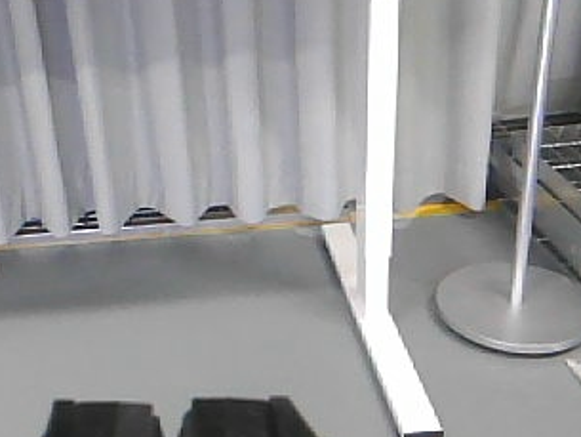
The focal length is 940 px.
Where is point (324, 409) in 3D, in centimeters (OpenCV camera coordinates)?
(5.4, 31.1, 156.0)

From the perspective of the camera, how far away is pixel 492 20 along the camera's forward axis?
6.424 feet

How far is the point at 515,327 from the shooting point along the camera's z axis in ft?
5.66

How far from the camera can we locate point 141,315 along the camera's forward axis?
1.80 m

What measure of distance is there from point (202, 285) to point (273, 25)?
54.4cm

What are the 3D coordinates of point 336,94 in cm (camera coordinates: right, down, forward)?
(9.3, -25.8, 198.9)

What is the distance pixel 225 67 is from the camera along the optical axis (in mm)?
1934

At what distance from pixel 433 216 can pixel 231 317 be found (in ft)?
1.90

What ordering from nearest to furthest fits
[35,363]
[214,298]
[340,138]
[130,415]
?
[130,415], [35,363], [214,298], [340,138]

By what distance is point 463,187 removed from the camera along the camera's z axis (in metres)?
2.12

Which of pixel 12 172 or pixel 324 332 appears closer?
pixel 324 332

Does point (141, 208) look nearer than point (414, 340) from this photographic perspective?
No

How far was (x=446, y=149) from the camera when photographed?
2.13 meters

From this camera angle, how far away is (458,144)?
209.7cm

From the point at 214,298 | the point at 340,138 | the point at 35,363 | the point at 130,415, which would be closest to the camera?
the point at 130,415

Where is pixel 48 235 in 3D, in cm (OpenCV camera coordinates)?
(-53.5, 3.8, 204.8)

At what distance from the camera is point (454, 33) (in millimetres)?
1995

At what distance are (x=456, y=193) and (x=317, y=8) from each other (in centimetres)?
54.4

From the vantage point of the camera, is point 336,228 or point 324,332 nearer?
point 324,332

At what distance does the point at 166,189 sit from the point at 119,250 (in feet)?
0.56

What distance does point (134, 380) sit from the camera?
1.62 metres

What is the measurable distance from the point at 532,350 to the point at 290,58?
74.3 centimetres

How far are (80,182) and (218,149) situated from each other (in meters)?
0.31
